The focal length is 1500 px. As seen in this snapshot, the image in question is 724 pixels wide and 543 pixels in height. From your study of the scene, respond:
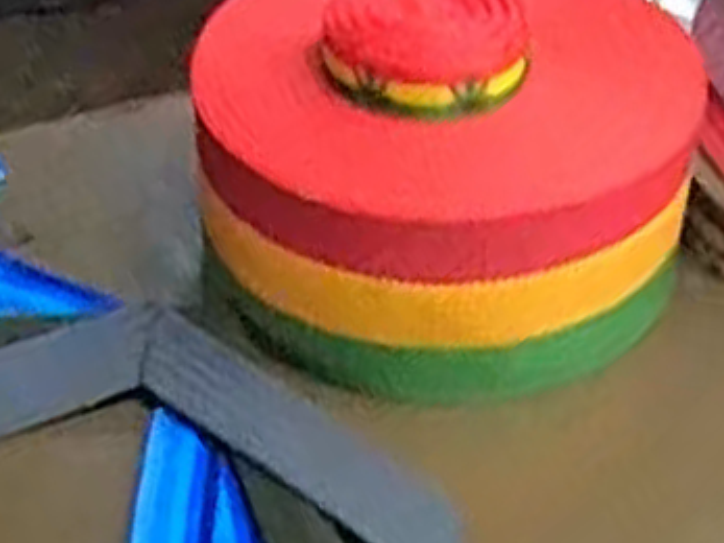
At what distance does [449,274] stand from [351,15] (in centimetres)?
10.0

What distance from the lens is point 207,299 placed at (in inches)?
20.87

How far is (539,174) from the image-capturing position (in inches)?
18.56

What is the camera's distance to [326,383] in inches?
19.79

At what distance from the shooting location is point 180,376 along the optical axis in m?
0.499

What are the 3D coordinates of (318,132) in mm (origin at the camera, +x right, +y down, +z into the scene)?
(-14, -44, 478)

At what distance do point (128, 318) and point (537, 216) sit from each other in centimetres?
15.3

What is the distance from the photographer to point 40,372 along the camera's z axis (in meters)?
0.508

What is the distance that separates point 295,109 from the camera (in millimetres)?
487

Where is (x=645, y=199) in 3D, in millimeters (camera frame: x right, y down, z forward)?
(91, -23, 480)

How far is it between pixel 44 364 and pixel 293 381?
83mm

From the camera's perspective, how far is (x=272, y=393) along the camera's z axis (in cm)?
49.6

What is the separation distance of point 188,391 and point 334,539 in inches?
3.07

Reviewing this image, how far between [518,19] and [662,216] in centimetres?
8.2

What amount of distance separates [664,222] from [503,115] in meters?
0.066

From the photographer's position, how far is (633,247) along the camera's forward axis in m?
0.492

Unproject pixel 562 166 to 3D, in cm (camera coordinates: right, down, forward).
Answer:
(6.4, -3.3, 47.4)

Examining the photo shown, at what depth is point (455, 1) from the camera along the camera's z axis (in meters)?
0.505
